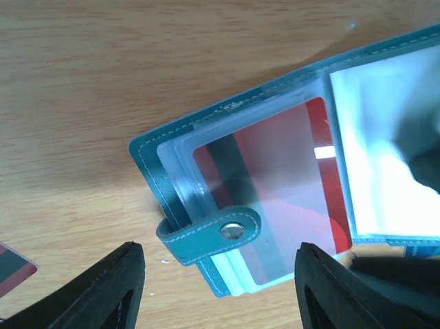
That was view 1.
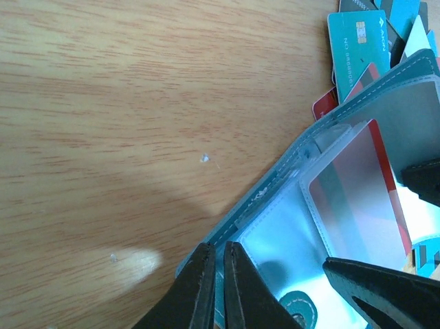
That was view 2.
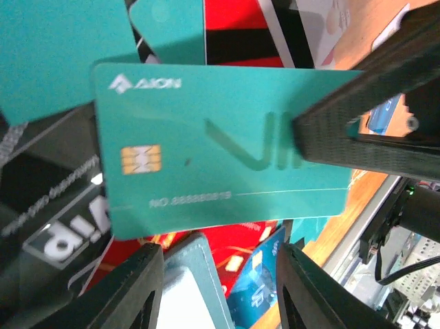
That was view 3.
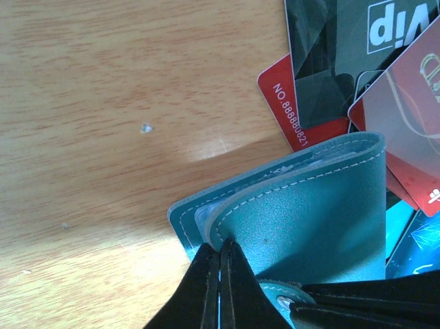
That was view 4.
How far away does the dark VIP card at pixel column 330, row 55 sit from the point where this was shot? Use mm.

88 millimeters

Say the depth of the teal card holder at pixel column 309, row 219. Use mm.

97 millimeters

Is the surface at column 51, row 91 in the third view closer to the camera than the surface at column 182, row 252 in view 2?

yes

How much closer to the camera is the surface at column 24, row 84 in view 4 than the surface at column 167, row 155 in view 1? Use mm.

33 millimeters

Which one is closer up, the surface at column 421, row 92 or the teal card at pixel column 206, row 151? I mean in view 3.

the teal card at pixel column 206, row 151

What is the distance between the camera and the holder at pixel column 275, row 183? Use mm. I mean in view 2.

112 millimeters

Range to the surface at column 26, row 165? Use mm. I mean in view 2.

68 millimeters

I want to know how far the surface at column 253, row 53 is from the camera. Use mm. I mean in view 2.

108 millimeters

